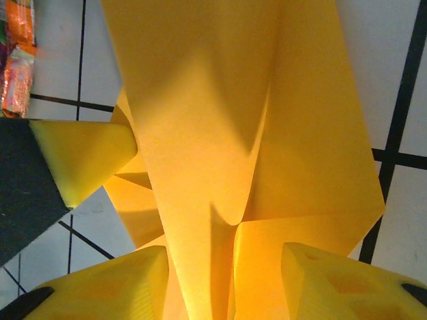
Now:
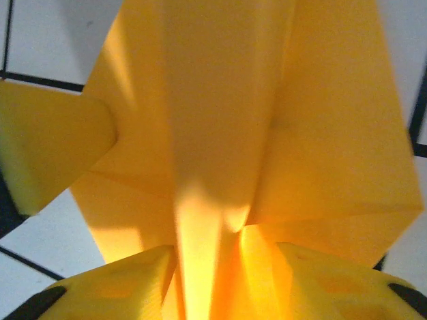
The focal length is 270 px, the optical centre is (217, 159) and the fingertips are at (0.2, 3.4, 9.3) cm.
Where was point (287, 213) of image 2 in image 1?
[277, 211]
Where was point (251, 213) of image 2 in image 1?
[246, 211]
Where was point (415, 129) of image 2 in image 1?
[395, 140]
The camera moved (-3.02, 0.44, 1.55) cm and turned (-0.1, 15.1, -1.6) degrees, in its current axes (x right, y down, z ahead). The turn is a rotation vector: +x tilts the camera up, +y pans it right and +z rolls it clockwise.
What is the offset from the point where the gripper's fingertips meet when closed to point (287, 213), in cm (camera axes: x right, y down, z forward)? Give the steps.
Same point in image 1: (277, 211)
Lens distortion: small
Without the rotation = (277, 211) rotated by (0.1, -15.1, 1.6) degrees = (203, 210)
Parallax in x = 203 − 287 = -84 px
Pixels from centre = 203 − 217 = -14 px
Depth = (focal length × move right − pixels from centre × move ahead) ÷ parallax = (270 × (-3.02) − (-14) × 1.55) ÷ (-84) = (-815.4 − (-21.7)) ÷ (-84) = -793.7 ÷ (-84) = 9.4 cm
Right of the camera = (x − centre x) × depth ÷ focal length = (287 − 217) × 9.4 ÷ 270 = 2.4 cm
Down from the camera = (y − centre y) × depth ÷ focal length = (213 − 159) × 9.4 ÷ 270 = 1.9 cm
Offset = (right, down, depth) − fingertips = (2.4, 1.9, 9.4) − (0.2, 3.4, 9.3) = (2.2, -1.5, 0.1) cm
Is that point where the fingertips would close? maybe
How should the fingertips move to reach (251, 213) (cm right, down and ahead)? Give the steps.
Same point in image 1: (246, 211)
Lens distortion: small
Without the rotation = (246, 211) rotated by (0.1, -15.1, 1.6) degrees = (173, 211)
Parallax in x = 173 − 251 = -78 px
Pixels from centre = 173 − 217 = -44 px
Depth = (focal length × move right − pixels from centre × move ahead) ÷ parallax = (270 × (-3.02) − (-44) × 1.55) ÷ (-78) = (-815.4 − (-68.2)) ÷ (-78) = -747.2 ÷ (-78) = 9.6 cm
Right of the camera = (x − centre x) × depth ÷ focal length = (251 − 217) × 9.6 ÷ 270 = 1.2 cm
Down from the camera = (y − centre y) × depth ÷ focal length = (213 − 159) × 9.6 ÷ 270 = 1.9 cm
Offset = (right, down, depth) − fingertips = (1.2, 1.9, 9.6) − (0.2, 3.4, 9.3) = (1.0, -1.5, 0.3) cm
Is that point where the fingertips would close? maybe
